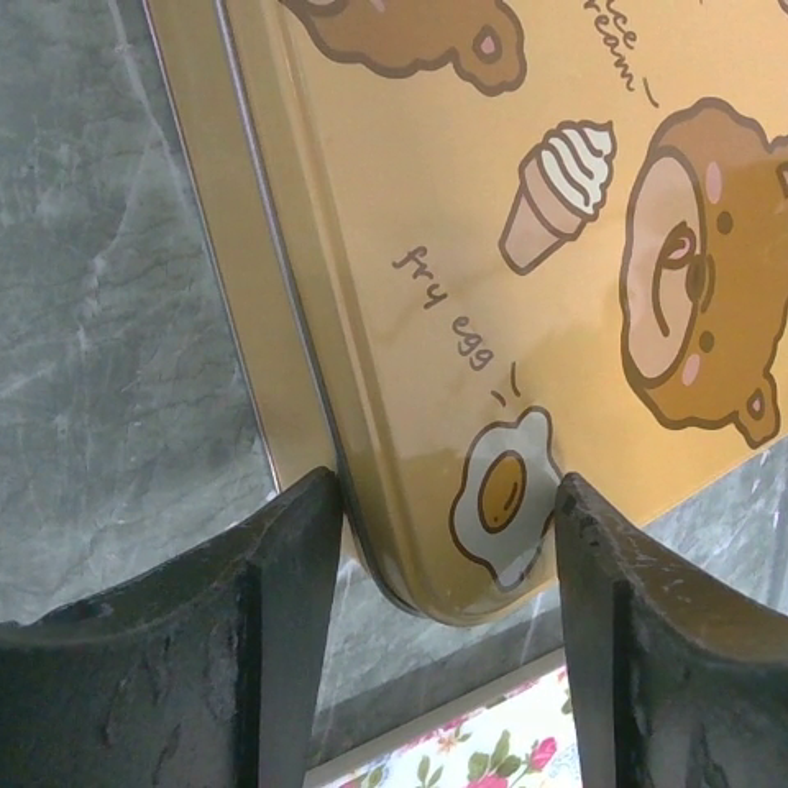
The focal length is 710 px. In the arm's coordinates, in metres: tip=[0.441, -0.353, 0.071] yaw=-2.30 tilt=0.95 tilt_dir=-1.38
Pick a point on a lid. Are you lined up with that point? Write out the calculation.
Lid: pixel (573, 247)
Where the gripper would land, going straight down: (448, 481)
Offset right in the picture ≈ 0.023 m
Offset up in the picture ≈ 0.048 m
Picture right, in the arm's axes = (cos(yaw), sin(yaw)) = (cos(-2.30), sin(-2.30)) = (-0.666, -0.746)
Picture up, in the arm's axes = (-sin(yaw), cos(yaw)) = (0.746, -0.666)
Move = offset right * picture right + offset up * picture up = 0.023 * (-0.666, -0.746) + 0.048 * (0.746, -0.666) = (0.020, -0.049) m
Goal = tip + move = (0.441, -0.353) + (0.020, -0.049) = (0.461, -0.402) m
Distance to move = sqrt(0.020^2 + (-0.049)^2) = 0.053 m
Lined up (within 0.02 m)? 0.053 >= 0.02, so no
